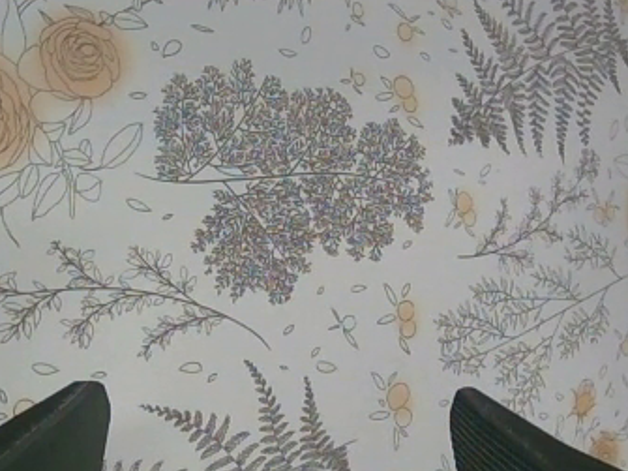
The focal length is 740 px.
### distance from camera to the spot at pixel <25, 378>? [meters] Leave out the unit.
0.222

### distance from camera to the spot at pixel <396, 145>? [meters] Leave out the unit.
0.321

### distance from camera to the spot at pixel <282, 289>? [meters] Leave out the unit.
0.281

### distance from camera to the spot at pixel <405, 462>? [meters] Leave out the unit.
0.312

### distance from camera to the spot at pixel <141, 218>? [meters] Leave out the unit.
0.250

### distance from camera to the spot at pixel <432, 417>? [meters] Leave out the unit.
0.322

